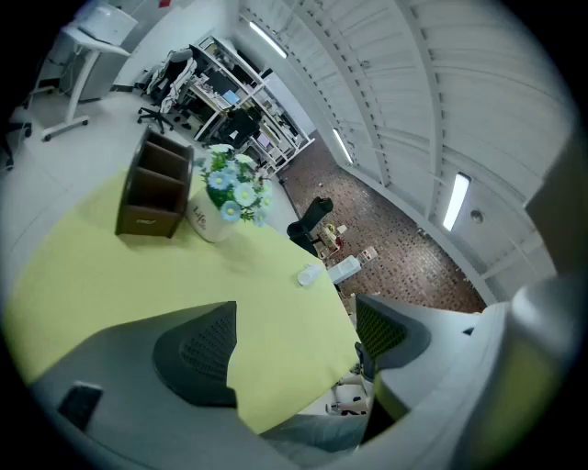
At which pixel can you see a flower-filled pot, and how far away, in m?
[205,222], 0.279 m

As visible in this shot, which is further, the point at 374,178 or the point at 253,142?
the point at 374,178

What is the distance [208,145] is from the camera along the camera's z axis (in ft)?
6.927

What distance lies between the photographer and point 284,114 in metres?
2.855

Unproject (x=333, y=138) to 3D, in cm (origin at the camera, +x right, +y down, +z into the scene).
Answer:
(118.3, -295.3, 373.6)

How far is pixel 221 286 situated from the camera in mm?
268

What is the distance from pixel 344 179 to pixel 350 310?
12.183 ft

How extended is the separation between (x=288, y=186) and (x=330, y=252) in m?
3.671

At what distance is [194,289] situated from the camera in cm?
21.7

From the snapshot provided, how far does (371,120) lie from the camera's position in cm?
205.2

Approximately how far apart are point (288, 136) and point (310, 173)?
2.248 m

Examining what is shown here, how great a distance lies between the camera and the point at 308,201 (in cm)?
459.4

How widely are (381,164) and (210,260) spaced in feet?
12.414

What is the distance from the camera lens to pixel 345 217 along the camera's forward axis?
3.553 meters

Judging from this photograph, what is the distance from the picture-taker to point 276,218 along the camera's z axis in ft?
9.864

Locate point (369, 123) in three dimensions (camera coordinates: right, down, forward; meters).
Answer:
(1.439, -2.142, 2.095)

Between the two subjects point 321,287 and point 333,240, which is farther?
point 333,240

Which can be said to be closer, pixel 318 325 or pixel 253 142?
pixel 318 325
